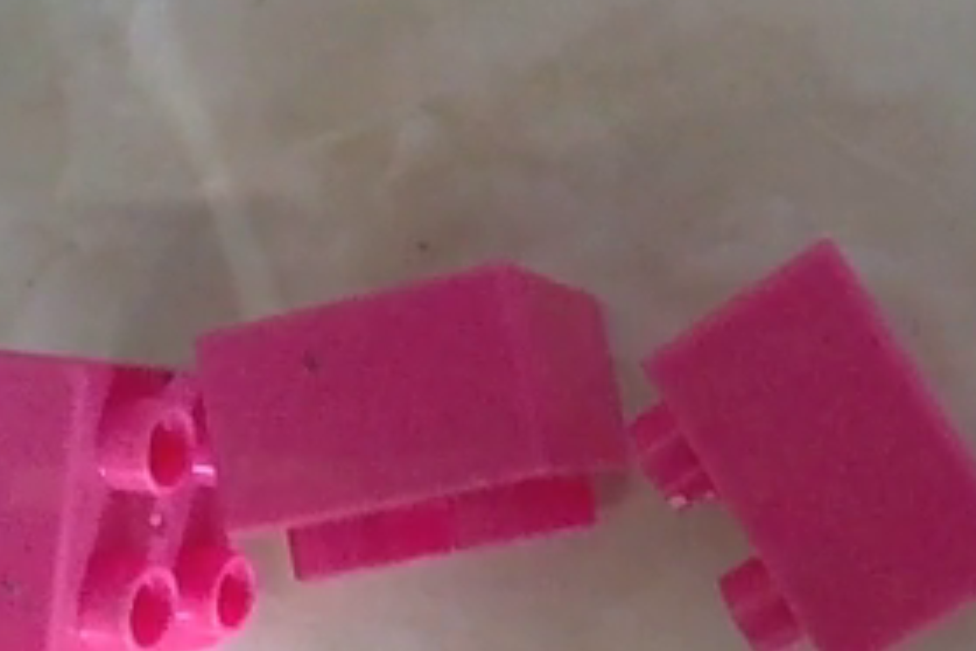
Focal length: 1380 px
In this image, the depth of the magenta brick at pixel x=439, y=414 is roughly 12.1 cm.
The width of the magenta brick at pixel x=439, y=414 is 2.5 cm.
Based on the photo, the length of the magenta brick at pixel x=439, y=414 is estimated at 3.9 cm.
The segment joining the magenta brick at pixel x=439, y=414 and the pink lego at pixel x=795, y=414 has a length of 3.1 cm.
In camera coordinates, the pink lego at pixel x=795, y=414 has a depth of 11.4 cm.
